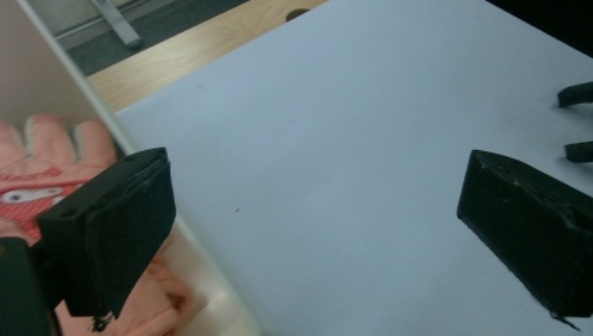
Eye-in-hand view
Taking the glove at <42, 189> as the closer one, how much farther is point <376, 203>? roughly 7.5 cm
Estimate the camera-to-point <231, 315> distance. roughly 22.8 cm
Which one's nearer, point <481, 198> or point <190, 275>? point <481, 198>
